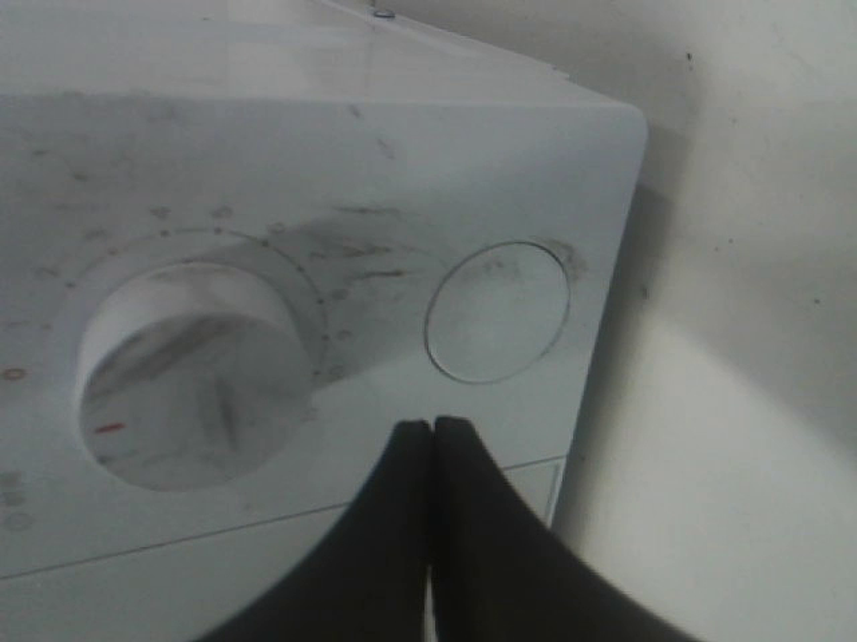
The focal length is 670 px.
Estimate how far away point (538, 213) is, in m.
0.14
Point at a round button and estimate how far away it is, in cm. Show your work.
Location: (496, 312)
Edges: (437, 364), (559, 262)
Span in pixels = sqrt((559 - 437)^2 + (364 - 262)^2) = 159 px
Physical span ≈ 3.5 cm
Distance = focal length * physical span / span in pixels = 670 * 3.5 / 159 = 14.7 cm
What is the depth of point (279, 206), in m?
0.12
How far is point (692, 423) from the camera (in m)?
0.16
